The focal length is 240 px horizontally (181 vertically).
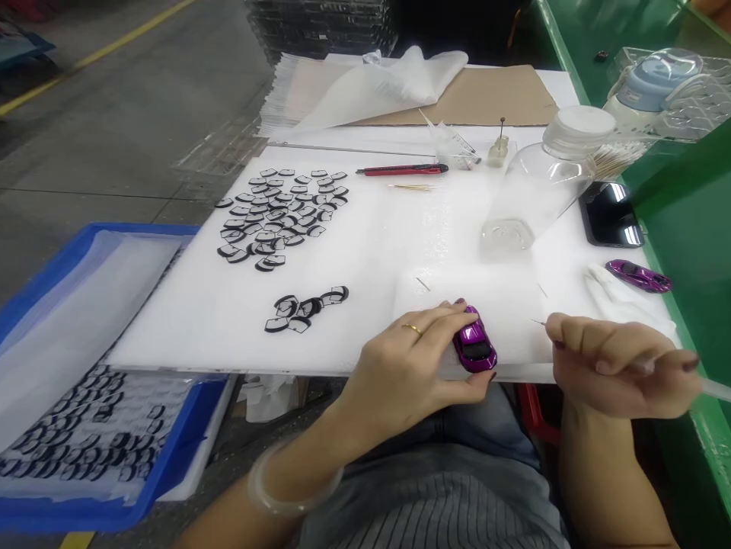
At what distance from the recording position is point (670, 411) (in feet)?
0.295

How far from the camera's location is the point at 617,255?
0.236 m

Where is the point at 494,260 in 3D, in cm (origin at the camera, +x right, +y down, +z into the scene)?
(15.9, -2.4, 27.2)

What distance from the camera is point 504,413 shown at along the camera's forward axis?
32.8 cm

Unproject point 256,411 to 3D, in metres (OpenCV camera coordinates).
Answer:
(-0.281, 0.502, 0.795)

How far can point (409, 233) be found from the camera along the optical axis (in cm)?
31.5

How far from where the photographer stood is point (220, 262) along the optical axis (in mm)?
347

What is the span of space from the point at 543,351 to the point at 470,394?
0.090m

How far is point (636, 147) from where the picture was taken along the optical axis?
0.231 metres

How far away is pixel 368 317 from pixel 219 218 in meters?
0.269

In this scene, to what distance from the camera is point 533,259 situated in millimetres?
259

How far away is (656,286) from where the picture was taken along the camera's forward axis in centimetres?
19.9

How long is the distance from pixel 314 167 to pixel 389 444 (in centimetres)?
52.9

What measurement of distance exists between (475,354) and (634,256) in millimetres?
292

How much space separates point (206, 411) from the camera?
1.606ft

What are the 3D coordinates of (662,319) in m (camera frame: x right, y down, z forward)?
(0.325, 0.068, 0.185)
